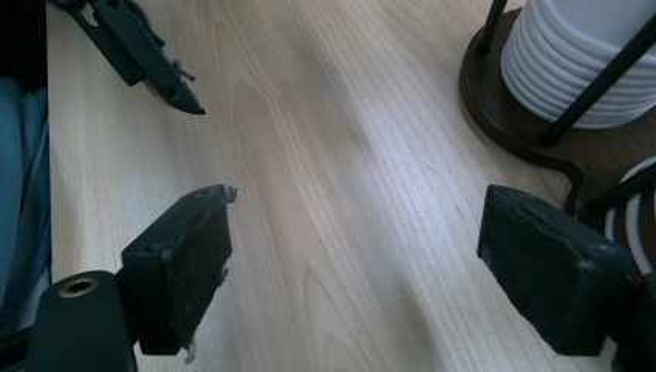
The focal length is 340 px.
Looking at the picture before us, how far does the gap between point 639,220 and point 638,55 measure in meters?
0.059

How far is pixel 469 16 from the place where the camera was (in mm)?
216

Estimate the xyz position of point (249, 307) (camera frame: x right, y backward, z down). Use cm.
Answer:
(-3.6, -15.7, 5.7)

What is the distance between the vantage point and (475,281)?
15.2 cm

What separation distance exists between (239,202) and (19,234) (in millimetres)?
110

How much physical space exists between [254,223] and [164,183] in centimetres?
6.0

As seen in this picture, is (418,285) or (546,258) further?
(418,285)

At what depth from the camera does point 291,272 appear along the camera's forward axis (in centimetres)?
16.2

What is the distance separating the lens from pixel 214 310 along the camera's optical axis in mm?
158

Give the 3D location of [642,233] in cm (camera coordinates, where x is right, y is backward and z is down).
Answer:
(11.5, -12.1, 1.7)

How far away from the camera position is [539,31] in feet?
0.477

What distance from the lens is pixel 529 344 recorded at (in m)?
0.140

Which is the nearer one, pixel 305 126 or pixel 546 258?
pixel 546 258

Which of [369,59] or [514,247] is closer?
[514,247]

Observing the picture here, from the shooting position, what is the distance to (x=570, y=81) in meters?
0.143

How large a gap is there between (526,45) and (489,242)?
11.5 centimetres

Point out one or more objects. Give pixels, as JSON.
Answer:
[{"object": "dark wire holder", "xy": [511, 117]}]

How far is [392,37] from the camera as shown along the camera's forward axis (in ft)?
0.705
